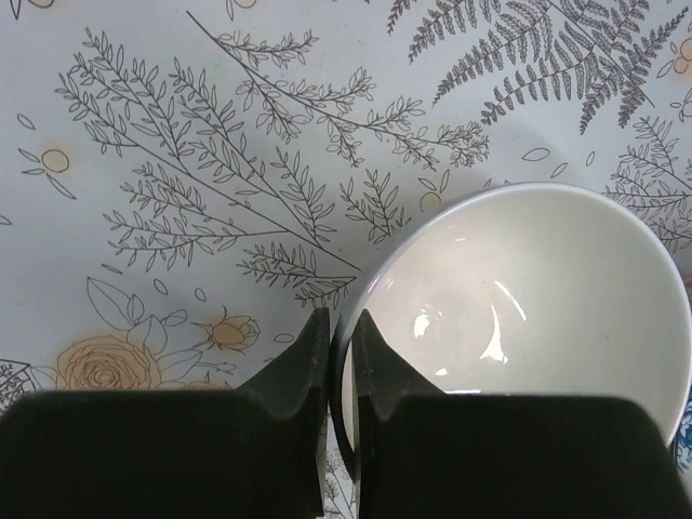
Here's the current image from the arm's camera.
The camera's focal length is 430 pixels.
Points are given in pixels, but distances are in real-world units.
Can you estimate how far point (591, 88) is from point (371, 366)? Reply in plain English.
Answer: The distance of point (371, 366) from point (591, 88) is about 15.6cm.
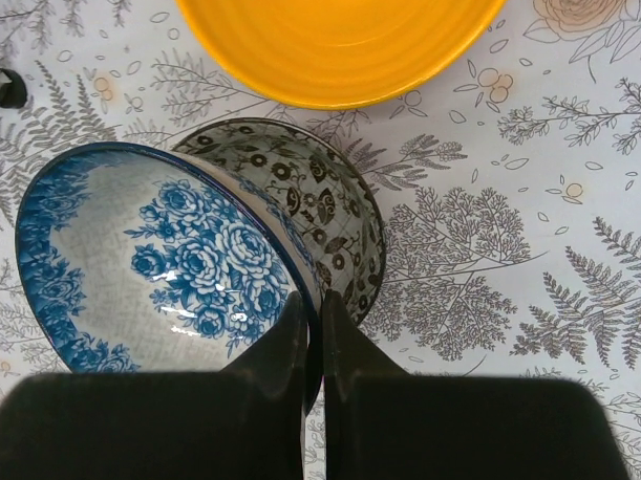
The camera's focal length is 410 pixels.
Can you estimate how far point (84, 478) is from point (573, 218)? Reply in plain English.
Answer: The distance of point (573, 218) from point (84, 478) is about 23.7cm.
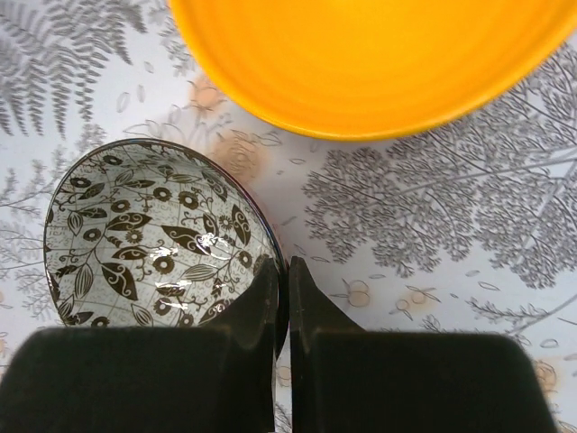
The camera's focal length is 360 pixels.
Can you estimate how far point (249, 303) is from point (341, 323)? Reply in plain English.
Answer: The distance of point (341, 323) from point (249, 303) is about 2.6cm.
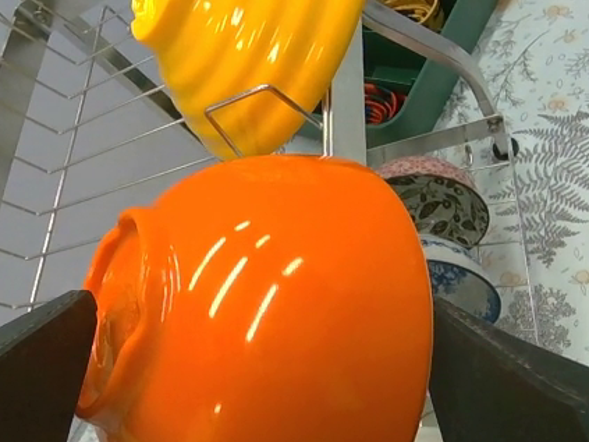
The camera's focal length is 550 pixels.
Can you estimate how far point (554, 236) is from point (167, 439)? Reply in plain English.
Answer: The distance of point (167, 439) from point (554, 236) is about 46.1cm.
